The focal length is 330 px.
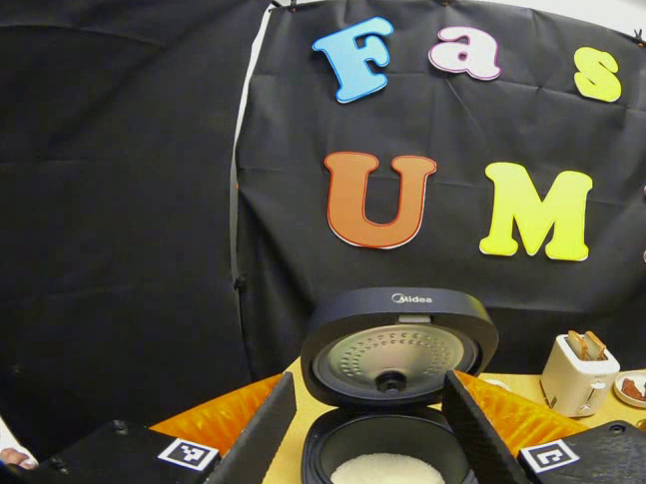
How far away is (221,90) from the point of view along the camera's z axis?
83.2 centimetres

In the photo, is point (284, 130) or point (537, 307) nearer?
point (537, 307)

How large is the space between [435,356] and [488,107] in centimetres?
79.2

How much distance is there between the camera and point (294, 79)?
2.978ft

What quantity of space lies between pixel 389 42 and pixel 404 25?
97 mm

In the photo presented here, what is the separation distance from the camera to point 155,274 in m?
0.767

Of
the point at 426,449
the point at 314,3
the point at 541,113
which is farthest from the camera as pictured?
the point at 314,3

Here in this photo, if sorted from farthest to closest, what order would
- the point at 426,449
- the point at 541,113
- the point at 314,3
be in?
the point at 314,3 > the point at 541,113 > the point at 426,449

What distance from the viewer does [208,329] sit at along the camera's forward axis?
91.9cm

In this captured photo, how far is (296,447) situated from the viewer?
453 millimetres

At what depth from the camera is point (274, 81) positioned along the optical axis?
915mm

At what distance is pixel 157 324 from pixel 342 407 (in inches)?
24.44

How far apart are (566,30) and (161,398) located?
6.013ft

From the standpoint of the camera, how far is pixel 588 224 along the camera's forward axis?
665mm

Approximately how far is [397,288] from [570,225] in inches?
28.98

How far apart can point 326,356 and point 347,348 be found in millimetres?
28

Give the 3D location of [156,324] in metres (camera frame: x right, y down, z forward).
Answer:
(-0.471, 0.253, 0.769)

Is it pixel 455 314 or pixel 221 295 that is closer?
pixel 455 314

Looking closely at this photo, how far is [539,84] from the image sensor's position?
0.666m

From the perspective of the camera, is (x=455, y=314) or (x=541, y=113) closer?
(x=455, y=314)

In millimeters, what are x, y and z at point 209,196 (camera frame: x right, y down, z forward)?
(-337, -149, 884)

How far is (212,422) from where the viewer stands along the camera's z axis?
95 millimetres

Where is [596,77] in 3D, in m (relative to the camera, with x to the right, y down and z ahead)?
(0.809, -0.598, 0.576)
